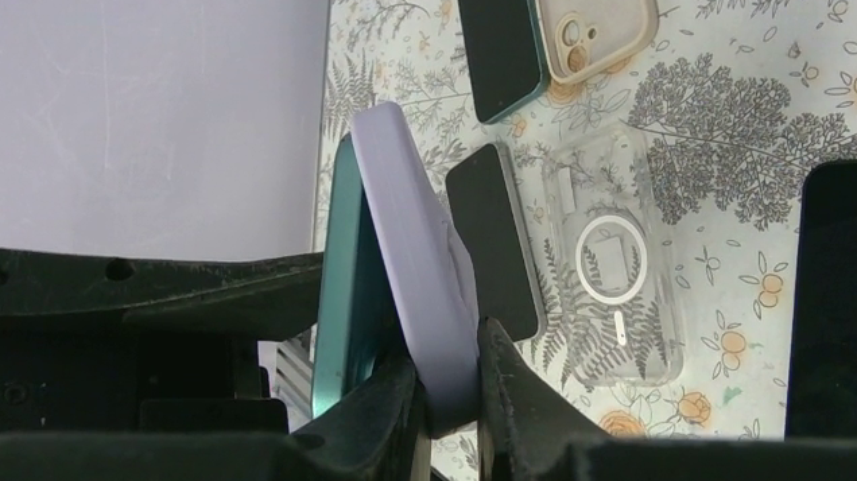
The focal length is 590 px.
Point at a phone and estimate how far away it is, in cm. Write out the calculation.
Location: (487, 210)
Opposite edges: (473, 153), (516, 339)
Size in the image = sqrt((516 - 473)^2 + (339 - 153)^2) = 191 px
Physical size ≈ 14.4 cm
Depth = focal length * physical size / size in the image = 590 * 14.4 / 191 = 44.5 cm
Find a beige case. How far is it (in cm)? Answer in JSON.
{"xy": [597, 12], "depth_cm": 35.5}
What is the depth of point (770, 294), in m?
0.282
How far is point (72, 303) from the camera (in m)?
0.166
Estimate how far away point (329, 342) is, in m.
0.123
